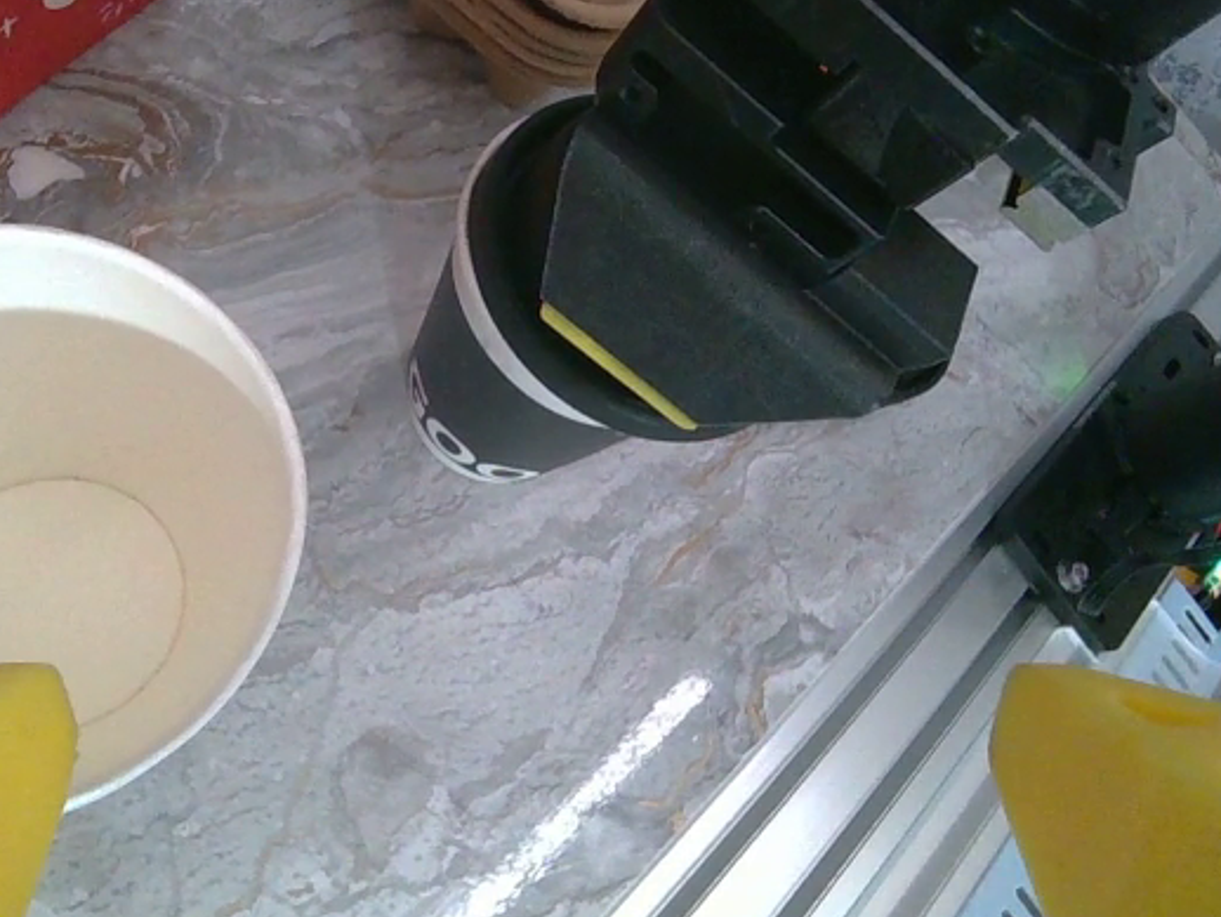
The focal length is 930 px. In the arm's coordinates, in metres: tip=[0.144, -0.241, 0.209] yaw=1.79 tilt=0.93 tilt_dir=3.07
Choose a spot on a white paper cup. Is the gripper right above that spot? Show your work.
White paper cup: pixel (27, 456)
Going straight down, the gripper lands at: (283, 762)
Error right in the picture ~ -0.073 m
Error up in the picture ~ 0.063 m
Picture right, in the arm's axes = (cos(yaw), sin(yaw)) = (cos(1.79), sin(1.79)) = (-0.217, 0.976)
Picture up, in the arm's axes = (-sin(yaw), cos(yaw)) = (-0.976, -0.217)
Move = error right * picture right + error up * picture up = -0.073 * (-0.217, 0.976) + 0.063 * (-0.976, -0.217) = (-0.046, -0.085) m
Target = tip + move = (0.144, -0.241) + (-0.046, -0.085) = (0.098, -0.326) m
Length of the move = sqrt((-0.046)**2 + (-0.085)**2) = 0.097 m
Lined up (within 0.02 m)? 0.097 >= 0.02, so no
